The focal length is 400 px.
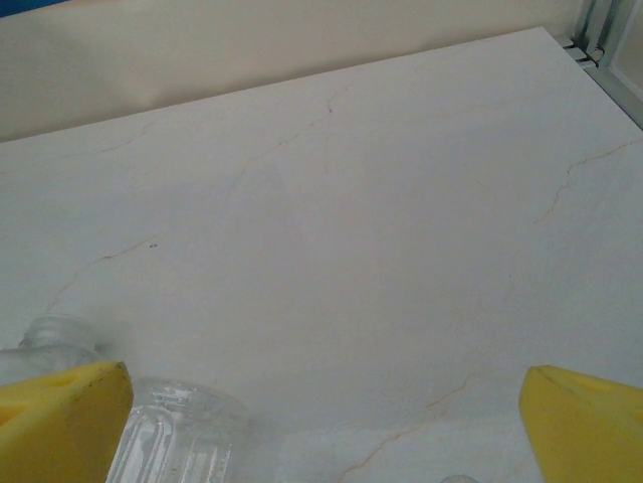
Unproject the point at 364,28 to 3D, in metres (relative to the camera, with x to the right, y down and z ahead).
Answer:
(0.049, -0.232, 0.429)

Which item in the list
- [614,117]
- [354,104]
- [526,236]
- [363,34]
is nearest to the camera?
[526,236]

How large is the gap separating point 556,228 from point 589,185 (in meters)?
0.05

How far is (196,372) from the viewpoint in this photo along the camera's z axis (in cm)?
25.4

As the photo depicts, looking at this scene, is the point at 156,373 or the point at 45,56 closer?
the point at 156,373

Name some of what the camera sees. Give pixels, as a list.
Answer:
- clear bottle [176, 433]

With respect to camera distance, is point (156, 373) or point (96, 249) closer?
point (156, 373)

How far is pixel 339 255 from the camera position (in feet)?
0.95

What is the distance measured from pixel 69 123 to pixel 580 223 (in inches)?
22.21

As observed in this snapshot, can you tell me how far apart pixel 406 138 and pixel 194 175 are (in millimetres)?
204

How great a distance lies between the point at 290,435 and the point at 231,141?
0.957ft

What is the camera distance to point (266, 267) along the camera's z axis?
29.7 centimetres

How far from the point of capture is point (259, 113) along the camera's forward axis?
429 mm

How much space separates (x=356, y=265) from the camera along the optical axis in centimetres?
28.2

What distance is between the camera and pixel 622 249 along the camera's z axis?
9.84 inches

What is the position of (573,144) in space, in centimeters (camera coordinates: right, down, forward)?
(20.4, -7.8, 31.4)

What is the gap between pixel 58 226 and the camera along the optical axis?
1.229ft

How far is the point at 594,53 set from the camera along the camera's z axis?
42.2cm
